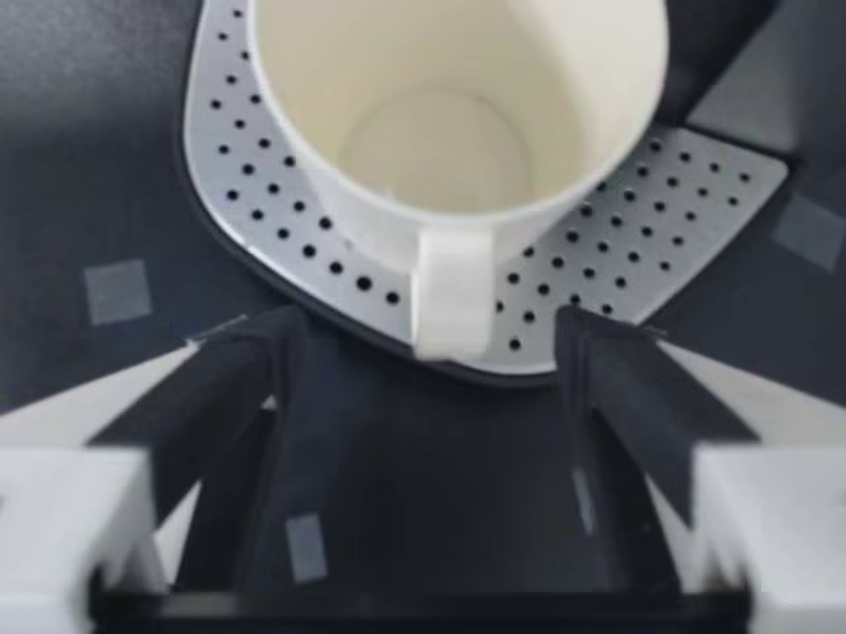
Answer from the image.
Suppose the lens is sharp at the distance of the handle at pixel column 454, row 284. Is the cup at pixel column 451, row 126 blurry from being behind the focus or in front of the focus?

behind the focus

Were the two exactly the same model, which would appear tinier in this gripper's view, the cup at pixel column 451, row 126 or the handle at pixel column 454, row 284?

the cup

